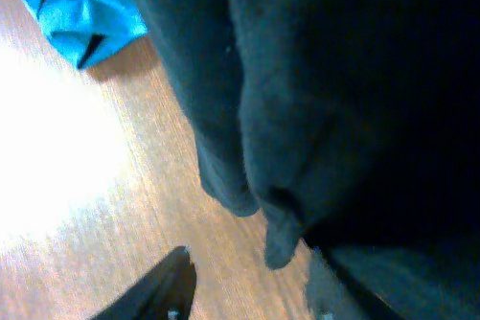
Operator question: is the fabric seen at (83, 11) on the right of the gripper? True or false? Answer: False
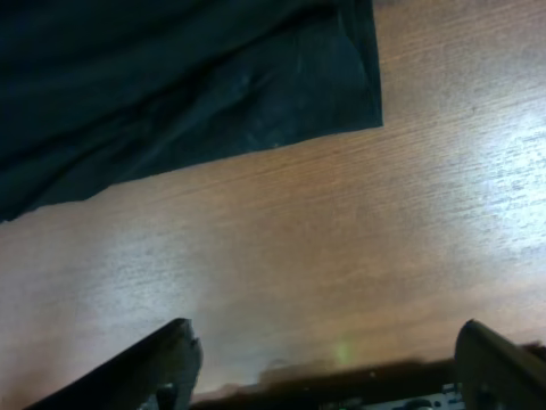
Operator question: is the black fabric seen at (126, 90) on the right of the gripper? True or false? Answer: False
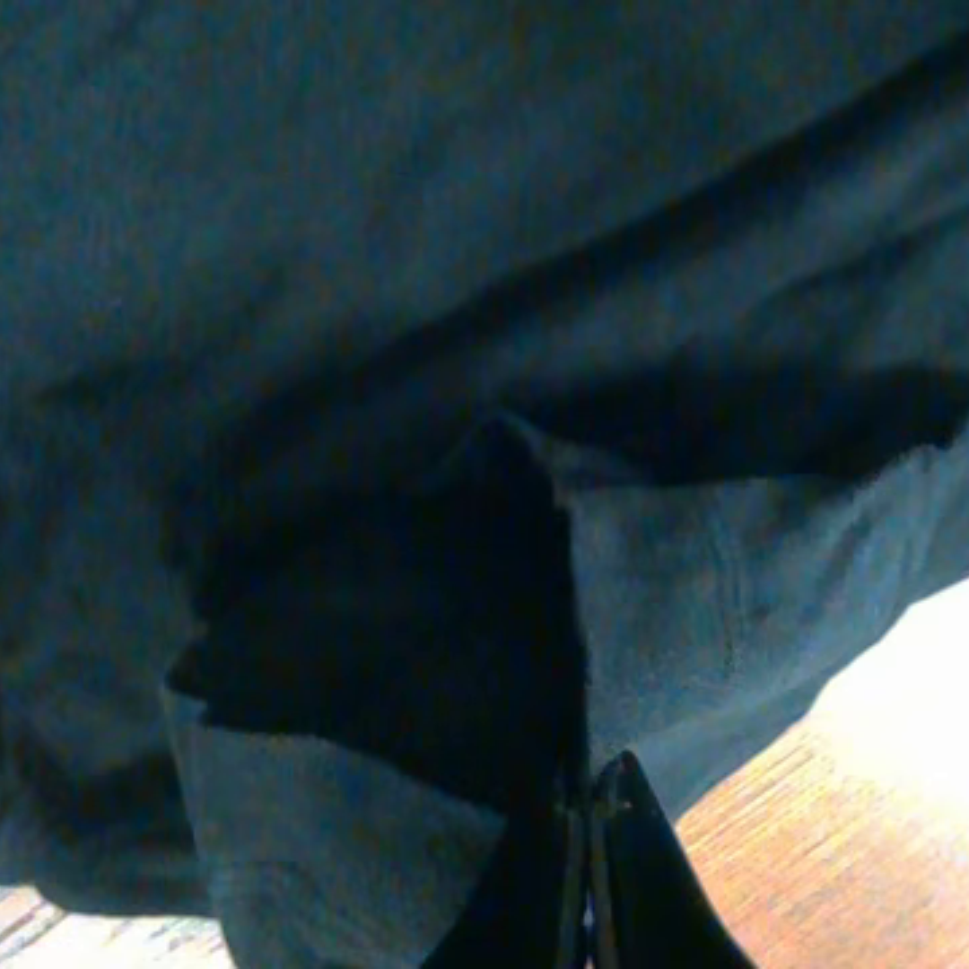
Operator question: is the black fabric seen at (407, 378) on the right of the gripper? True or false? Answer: False
